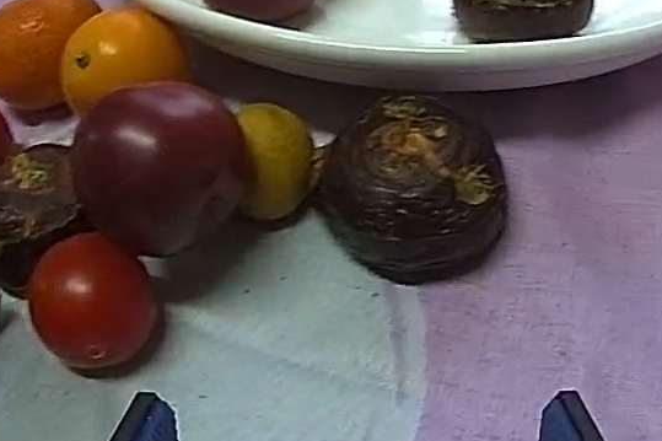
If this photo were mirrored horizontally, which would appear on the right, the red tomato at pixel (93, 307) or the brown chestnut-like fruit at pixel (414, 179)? the red tomato
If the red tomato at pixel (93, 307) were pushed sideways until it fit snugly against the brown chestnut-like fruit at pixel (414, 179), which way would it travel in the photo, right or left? right
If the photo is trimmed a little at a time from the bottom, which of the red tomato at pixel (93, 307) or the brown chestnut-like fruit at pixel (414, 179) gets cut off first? the red tomato
